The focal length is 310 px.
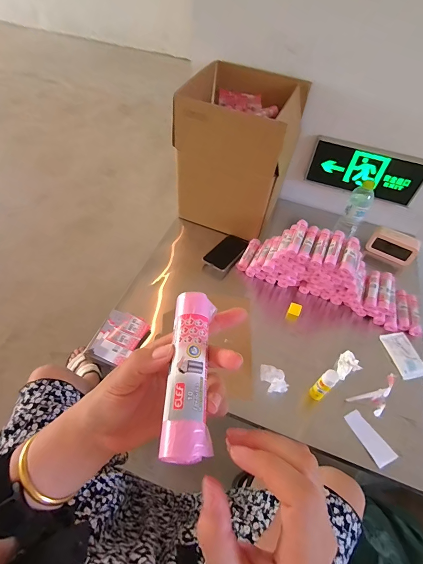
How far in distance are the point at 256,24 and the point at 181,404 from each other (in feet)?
3.44

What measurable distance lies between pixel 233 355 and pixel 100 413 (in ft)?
0.40

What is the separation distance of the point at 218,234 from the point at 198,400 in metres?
0.84

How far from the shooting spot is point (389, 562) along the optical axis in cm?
67.4

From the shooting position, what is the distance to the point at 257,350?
32.30 inches

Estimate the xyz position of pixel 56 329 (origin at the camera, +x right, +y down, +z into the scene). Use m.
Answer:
(-0.636, 0.197, 1.263)

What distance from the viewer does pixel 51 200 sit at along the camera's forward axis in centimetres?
218.5

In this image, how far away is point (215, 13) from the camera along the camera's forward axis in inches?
34.20

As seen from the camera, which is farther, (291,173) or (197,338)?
(291,173)

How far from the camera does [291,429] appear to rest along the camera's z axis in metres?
0.71

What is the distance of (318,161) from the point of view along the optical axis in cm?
101.7

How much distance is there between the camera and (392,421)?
0.71 meters

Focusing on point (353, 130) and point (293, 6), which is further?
point (353, 130)

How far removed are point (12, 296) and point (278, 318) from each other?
121.3 cm

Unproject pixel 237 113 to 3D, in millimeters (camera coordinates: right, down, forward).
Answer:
(60, -397, 726)

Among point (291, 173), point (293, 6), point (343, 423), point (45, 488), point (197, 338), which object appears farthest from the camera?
point (291, 173)

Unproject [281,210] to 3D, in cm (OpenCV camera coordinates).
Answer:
(31.4, -32.0, 137.1)

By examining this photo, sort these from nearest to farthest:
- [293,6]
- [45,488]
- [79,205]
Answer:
[45,488] → [293,6] → [79,205]

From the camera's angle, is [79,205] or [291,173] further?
[79,205]

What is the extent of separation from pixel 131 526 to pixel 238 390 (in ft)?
1.07

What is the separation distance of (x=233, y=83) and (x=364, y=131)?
418 mm

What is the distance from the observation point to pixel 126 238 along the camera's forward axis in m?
1.74

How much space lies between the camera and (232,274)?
95.7 cm
